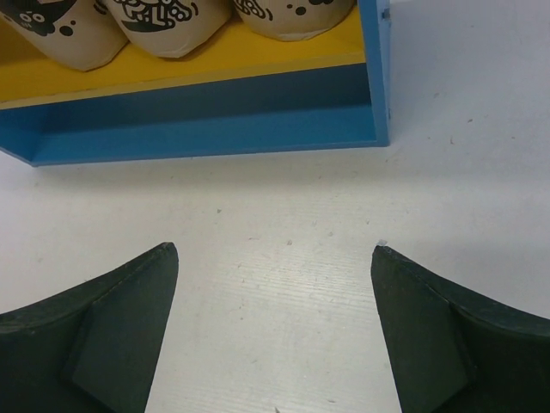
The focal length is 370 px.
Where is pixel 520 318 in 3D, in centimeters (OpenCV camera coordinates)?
(5.2, 2.4, 7.7)

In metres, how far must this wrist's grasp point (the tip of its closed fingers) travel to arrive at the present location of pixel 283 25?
0.199

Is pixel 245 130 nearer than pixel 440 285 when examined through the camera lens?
No

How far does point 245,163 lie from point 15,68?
26.6cm

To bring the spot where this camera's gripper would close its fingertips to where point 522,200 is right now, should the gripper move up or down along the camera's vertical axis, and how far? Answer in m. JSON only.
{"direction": "up", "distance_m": 0.024}

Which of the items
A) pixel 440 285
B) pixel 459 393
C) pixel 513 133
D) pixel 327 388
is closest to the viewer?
pixel 459 393

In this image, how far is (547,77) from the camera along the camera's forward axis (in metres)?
0.360

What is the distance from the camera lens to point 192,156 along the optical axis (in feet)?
1.528

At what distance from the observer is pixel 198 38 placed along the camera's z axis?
0.303 metres

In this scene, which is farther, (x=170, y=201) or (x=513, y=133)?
(x=170, y=201)

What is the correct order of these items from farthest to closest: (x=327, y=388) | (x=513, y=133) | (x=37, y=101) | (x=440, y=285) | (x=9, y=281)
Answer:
(x=9, y=281)
(x=37, y=101)
(x=513, y=133)
(x=327, y=388)
(x=440, y=285)

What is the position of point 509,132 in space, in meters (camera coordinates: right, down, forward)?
(0.227, -0.071, 0.354)

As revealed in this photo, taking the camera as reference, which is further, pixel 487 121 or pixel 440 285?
pixel 487 121

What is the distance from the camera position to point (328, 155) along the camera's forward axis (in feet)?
1.337

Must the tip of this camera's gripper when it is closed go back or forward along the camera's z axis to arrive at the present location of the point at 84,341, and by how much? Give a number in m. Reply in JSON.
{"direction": "back", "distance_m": 0.070}

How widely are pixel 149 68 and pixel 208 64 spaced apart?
0.199ft

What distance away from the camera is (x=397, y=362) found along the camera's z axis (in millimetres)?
117

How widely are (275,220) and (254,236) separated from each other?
0.028m

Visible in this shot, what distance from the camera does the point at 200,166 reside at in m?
0.458

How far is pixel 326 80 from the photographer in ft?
1.423

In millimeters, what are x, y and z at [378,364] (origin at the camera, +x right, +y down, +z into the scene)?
(90, 137, 320)

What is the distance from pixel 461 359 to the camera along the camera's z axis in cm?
7.6

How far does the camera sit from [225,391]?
353 millimetres

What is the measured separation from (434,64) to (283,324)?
1.051ft

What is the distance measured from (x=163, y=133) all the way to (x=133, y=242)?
0.144 meters

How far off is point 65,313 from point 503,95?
1.379 feet

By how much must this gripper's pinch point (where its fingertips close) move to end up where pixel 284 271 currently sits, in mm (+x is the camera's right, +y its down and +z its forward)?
(11, 47, 227)
